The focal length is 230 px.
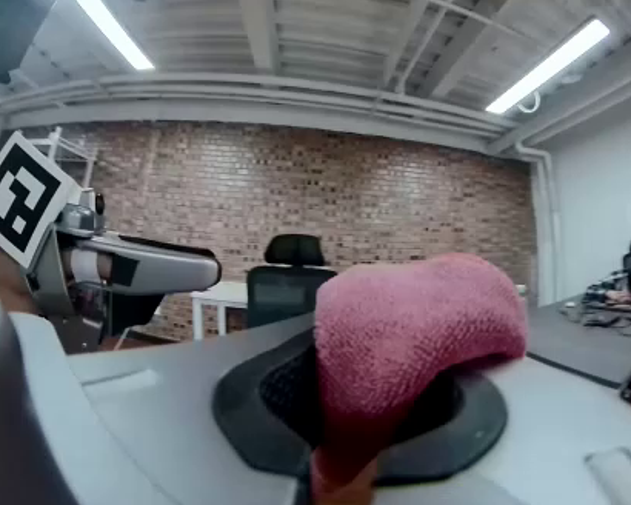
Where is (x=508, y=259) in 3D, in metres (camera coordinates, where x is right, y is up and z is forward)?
(2.056, -0.180, 2.012)

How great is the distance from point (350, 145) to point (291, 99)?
753 mm

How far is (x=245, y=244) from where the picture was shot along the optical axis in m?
2.344

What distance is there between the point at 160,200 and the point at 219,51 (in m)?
1.703

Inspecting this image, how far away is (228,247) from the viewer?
7.760ft

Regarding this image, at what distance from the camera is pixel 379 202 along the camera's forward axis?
2.177 m

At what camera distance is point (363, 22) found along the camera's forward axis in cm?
124.0

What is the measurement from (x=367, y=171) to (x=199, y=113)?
2.091 m

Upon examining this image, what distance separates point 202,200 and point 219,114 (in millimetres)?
997

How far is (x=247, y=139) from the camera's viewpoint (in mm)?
2321

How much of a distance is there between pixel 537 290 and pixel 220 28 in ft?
14.111

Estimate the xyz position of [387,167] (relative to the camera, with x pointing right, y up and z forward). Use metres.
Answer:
(0.713, 0.858, 2.159)

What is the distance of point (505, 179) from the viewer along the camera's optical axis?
78.30 inches

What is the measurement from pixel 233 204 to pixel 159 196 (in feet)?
3.124

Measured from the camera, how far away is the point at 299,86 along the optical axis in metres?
1.764

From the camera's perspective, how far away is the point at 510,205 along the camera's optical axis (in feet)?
6.534

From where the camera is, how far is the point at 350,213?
221.4 centimetres

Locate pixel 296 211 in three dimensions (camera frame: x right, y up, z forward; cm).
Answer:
(-19.4, 39.2, 227.6)
